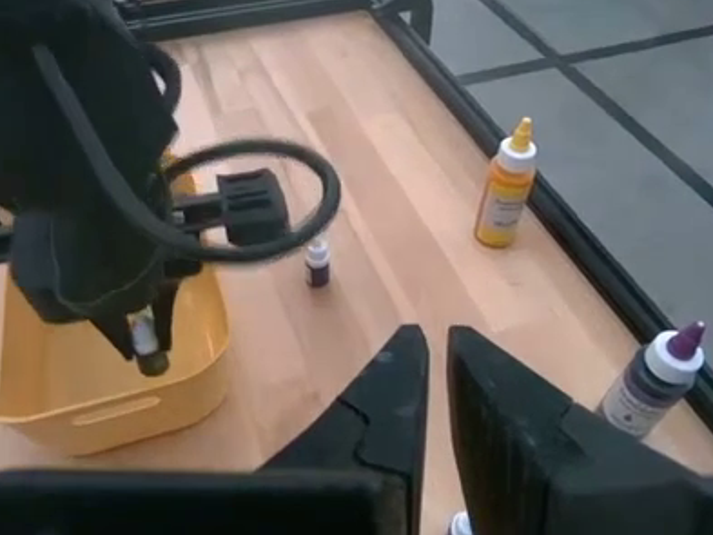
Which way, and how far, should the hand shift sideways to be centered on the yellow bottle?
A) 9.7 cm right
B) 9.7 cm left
A
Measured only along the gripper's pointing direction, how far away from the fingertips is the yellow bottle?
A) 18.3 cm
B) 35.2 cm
B
